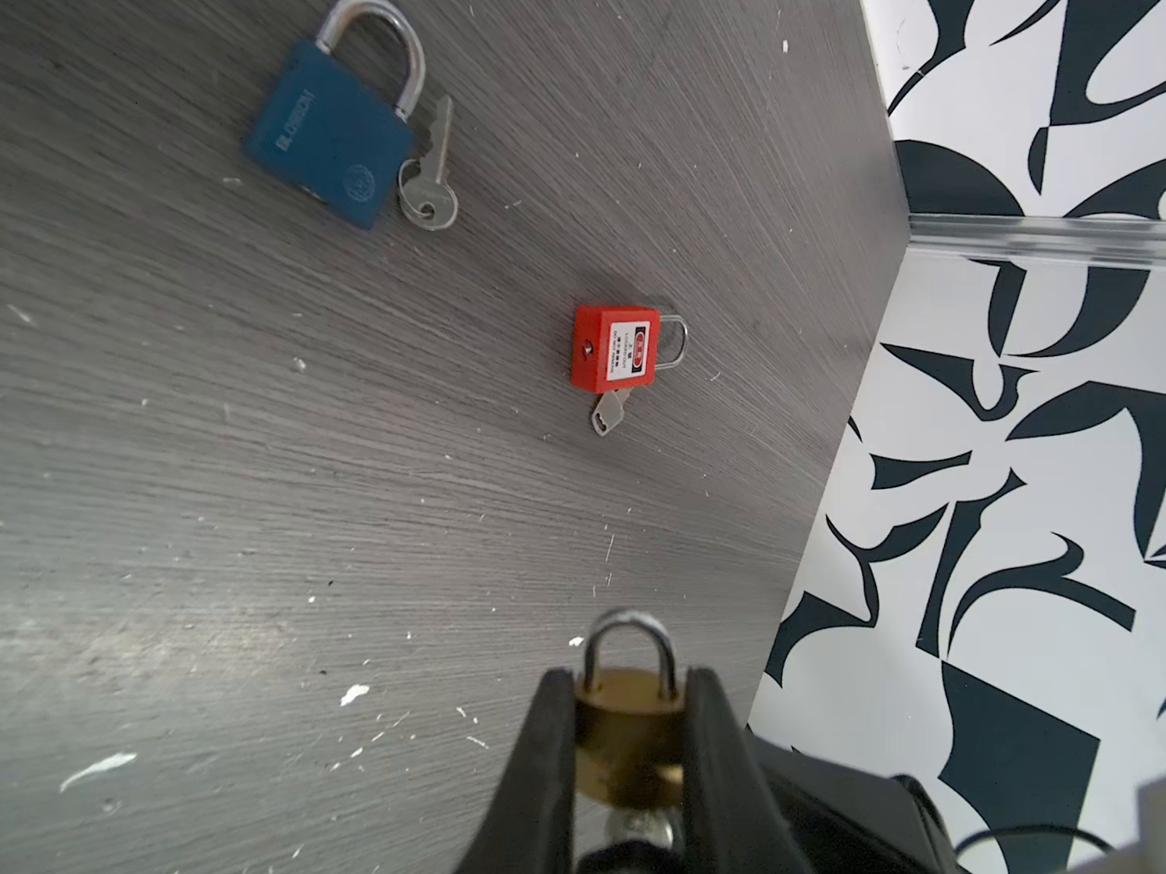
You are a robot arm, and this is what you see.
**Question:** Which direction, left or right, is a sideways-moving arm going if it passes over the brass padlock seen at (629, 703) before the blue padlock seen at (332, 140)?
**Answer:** Left

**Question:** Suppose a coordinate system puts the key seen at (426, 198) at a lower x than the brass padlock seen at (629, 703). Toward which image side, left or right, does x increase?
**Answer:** Right

